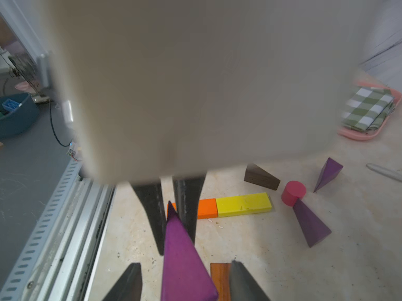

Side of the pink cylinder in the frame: right.
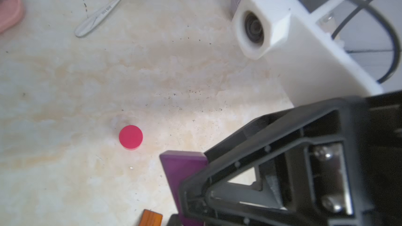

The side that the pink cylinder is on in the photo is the left.
